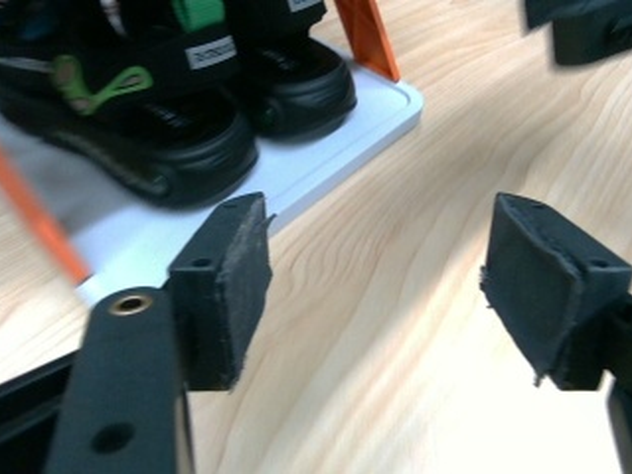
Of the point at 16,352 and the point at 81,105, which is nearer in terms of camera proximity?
the point at 16,352

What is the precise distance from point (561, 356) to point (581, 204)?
8.91 inches

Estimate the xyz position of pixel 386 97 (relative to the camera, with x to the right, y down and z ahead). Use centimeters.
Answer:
(5.0, -9.8, 29.8)

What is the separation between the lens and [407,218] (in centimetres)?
24.5

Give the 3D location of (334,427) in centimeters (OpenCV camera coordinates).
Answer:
(0.8, 7.7, 17.3)

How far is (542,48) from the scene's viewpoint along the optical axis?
0.388 metres

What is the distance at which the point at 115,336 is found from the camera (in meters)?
0.067

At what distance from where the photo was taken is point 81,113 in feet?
0.720

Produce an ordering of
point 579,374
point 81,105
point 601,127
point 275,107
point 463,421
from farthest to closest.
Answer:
point 601,127
point 275,107
point 81,105
point 463,421
point 579,374

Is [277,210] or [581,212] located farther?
[581,212]

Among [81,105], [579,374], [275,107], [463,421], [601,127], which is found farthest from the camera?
[601,127]

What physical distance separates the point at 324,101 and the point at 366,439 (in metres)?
0.178

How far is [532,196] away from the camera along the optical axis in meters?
0.262

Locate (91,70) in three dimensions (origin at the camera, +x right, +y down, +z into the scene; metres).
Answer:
(-0.100, -0.075, 0.199)

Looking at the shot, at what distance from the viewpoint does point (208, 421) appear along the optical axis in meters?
0.172

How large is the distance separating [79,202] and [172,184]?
5.6cm

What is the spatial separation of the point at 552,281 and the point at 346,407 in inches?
4.79

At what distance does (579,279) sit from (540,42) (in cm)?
41.5

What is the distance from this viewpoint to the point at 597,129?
12.31 inches

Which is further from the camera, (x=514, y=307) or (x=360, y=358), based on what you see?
(x=360, y=358)

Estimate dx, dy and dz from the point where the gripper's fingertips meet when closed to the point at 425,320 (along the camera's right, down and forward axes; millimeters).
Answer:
(40, 45, 97)

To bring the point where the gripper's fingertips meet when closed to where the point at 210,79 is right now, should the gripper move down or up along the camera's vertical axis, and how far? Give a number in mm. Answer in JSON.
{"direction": "up", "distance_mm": 68}

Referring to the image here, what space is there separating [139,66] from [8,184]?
0.071 metres

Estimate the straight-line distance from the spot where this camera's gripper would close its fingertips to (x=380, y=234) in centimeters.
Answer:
13.2

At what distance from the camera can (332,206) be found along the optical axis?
0.247 meters

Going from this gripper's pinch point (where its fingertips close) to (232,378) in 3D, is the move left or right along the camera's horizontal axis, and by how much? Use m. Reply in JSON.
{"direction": "left", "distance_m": 0.029}

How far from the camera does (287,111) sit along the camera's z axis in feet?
0.803
